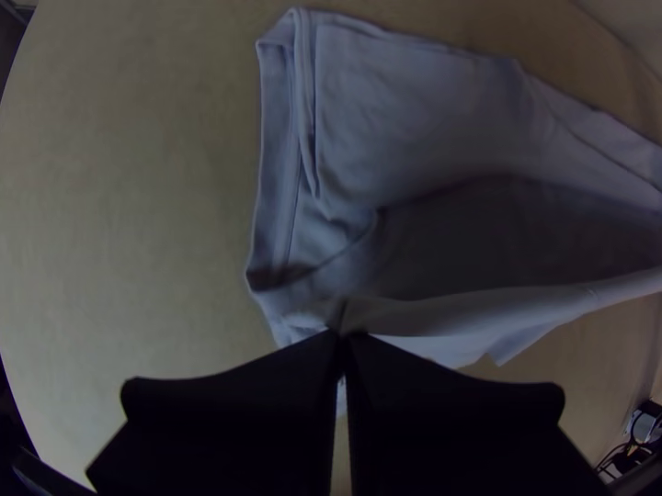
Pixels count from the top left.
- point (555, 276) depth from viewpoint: 8.9in
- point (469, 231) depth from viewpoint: 8.6in
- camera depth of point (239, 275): 8.1in
